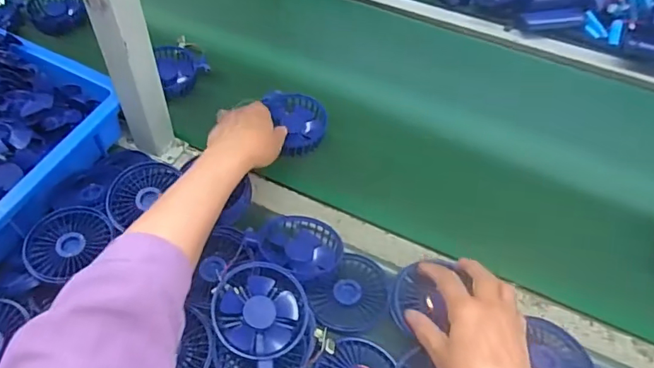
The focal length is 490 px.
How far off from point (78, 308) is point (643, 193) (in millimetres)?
716

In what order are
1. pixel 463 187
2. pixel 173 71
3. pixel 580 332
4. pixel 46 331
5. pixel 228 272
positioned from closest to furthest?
pixel 46 331, pixel 228 272, pixel 580 332, pixel 173 71, pixel 463 187

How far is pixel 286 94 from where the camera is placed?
63.2 centimetres

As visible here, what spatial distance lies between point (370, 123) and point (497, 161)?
0.186 m

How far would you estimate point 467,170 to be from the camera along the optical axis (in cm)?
74.9

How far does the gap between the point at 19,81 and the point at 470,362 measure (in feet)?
1.832

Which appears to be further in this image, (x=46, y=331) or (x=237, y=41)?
(x=237, y=41)

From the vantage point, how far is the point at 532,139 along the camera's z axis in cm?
72.9

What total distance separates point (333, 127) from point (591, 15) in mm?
416

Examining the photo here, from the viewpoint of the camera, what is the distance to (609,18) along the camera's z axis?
78.6cm

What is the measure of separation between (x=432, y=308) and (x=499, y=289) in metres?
0.063

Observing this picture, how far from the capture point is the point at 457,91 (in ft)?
2.416

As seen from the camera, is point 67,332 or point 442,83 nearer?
point 67,332

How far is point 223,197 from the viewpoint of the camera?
44.0 centimetres

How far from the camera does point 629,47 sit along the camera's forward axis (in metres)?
0.785

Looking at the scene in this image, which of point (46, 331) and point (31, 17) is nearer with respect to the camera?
point (46, 331)

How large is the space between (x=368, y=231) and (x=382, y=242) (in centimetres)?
2.1

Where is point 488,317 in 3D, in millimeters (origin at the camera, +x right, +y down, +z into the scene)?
(130, 111, 430)

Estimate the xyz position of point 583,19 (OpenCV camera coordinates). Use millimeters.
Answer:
(373, -245, 791)

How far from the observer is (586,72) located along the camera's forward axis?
2.308 ft

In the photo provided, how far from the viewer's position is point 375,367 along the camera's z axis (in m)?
0.467

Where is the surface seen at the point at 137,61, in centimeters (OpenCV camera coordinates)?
(-19.7, -12.7, 48.6)

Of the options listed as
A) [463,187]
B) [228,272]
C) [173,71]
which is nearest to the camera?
[228,272]
